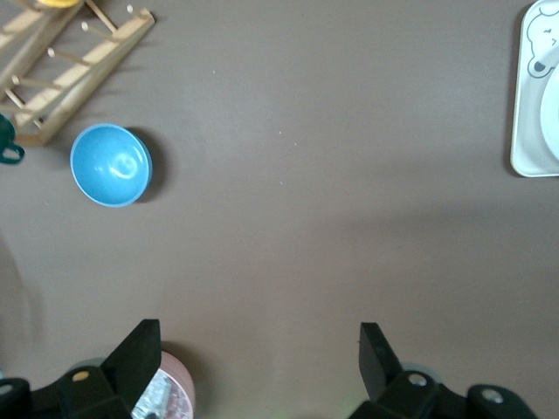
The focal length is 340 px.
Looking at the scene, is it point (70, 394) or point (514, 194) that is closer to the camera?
point (70, 394)

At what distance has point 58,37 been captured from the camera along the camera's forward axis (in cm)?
56.8

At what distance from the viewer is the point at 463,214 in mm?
578

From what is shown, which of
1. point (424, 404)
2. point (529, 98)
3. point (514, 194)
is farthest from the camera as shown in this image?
point (514, 194)

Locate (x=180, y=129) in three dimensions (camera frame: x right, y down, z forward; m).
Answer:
(-0.176, -0.145, 0.584)

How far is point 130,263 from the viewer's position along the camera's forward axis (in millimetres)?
642

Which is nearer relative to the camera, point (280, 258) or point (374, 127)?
point (374, 127)

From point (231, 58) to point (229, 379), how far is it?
60.1 centimetres

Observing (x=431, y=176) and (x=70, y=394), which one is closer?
(x=70, y=394)

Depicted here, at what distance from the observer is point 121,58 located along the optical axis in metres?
0.562

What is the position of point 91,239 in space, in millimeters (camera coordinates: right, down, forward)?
(-362, 50, 638)

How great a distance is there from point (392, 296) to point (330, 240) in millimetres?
156

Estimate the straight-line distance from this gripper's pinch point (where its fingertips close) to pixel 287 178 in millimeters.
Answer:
441

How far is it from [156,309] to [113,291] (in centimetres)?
9.2

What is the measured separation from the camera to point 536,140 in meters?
0.544

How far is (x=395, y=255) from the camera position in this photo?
601mm

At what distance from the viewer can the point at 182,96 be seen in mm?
572

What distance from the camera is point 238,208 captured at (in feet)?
1.981

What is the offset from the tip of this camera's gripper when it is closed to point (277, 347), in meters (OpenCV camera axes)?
(0.001, 0.199, 0.490)

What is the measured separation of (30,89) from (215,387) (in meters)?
0.653

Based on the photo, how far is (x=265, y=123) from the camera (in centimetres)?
57.1

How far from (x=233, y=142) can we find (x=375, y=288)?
14.29 inches

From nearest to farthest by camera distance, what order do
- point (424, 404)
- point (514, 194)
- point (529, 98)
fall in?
1. point (424, 404)
2. point (529, 98)
3. point (514, 194)

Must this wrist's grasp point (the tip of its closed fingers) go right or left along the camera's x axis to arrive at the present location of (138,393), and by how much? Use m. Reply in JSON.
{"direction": "left", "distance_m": 0.045}

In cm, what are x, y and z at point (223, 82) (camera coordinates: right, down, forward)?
(-9.8, -21.8, 56.2)

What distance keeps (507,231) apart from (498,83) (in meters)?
0.247

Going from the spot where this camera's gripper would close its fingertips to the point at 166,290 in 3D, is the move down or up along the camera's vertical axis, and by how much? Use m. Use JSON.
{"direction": "down", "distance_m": 0.085}
